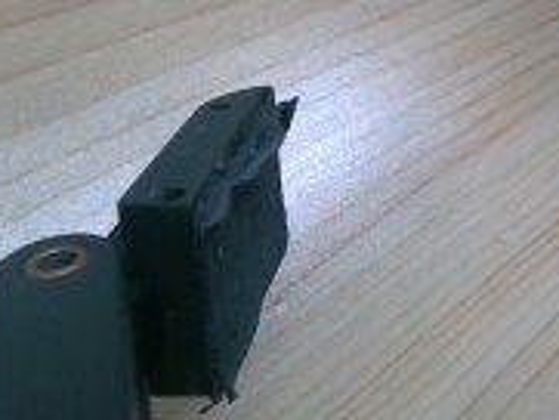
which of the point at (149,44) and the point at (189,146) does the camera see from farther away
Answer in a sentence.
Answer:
From the camera's viewpoint, the farther of the point at (149,44) and the point at (189,146) is the point at (149,44).
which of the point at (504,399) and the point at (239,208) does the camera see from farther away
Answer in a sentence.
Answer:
From the camera's viewpoint, the farther of the point at (504,399) and the point at (239,208) is the point at (504,399).
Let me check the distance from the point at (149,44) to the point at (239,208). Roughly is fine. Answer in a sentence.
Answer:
The distance of the point at (149,44) from the point at (239,208) is about 8 centimeters.
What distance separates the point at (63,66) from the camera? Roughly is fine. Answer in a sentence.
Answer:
From the lens, the point at (63,66) is about 15 centimeters away.
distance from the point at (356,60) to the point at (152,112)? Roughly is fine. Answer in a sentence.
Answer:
Measured in 3D, the distance from the point at (356,60) to the point at (152,112) is 5 centimeters.
